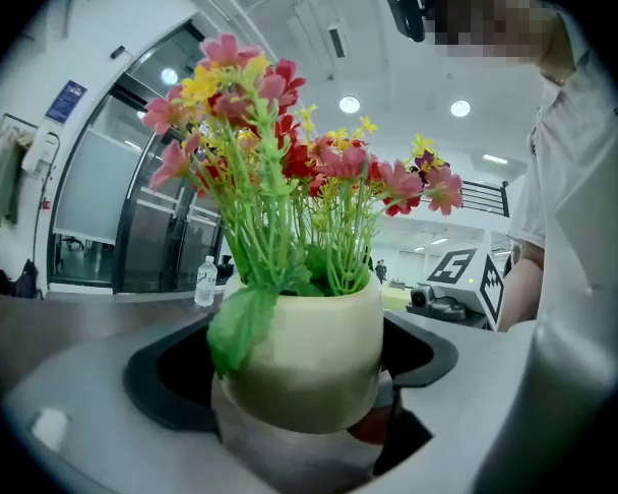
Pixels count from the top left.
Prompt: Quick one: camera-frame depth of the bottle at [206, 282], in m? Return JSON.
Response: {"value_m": 0.51}

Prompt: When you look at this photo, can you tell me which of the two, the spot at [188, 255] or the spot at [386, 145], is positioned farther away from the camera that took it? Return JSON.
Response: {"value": "spot at [386, 145]"}

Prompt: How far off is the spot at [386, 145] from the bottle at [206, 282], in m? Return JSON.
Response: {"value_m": 5.44}

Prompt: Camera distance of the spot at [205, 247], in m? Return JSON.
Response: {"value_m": 2.39}

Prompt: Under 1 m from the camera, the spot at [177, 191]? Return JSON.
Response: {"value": false}

